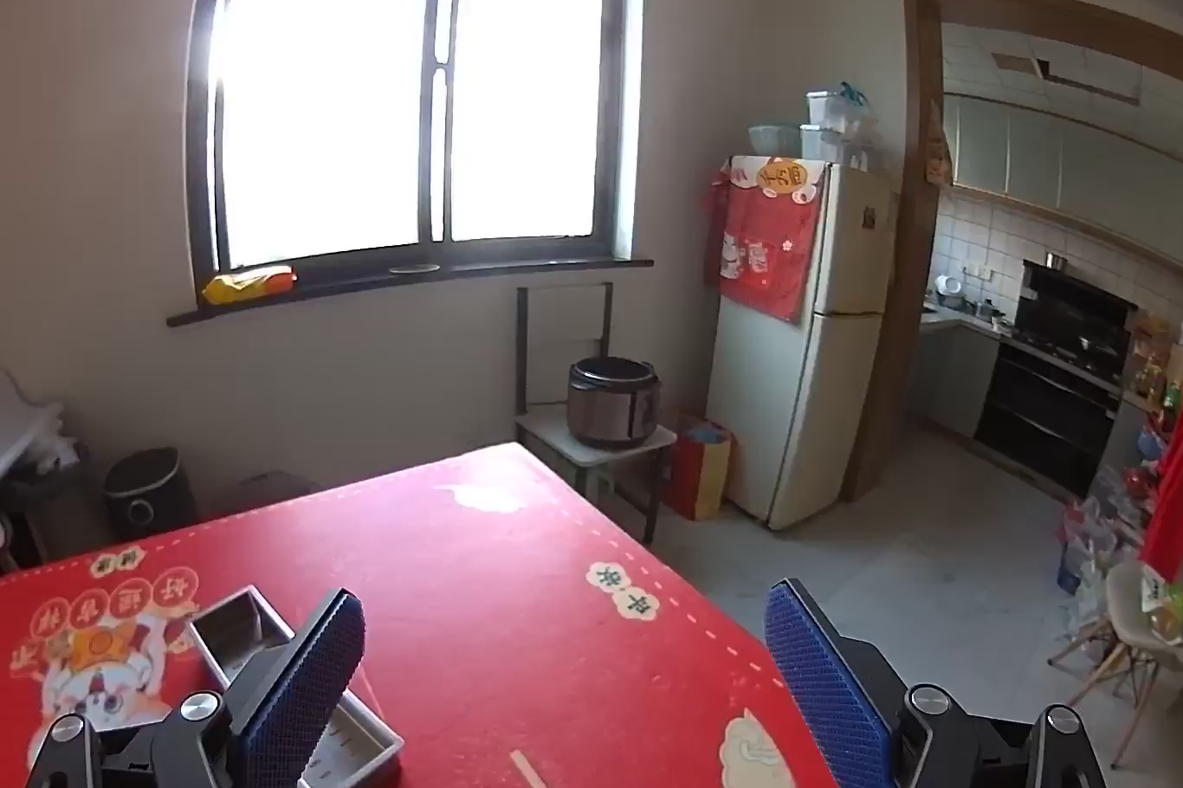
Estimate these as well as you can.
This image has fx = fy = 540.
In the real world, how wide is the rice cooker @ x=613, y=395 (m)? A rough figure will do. 0.3 m
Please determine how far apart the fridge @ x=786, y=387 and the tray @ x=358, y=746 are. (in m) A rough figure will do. 1.7 m
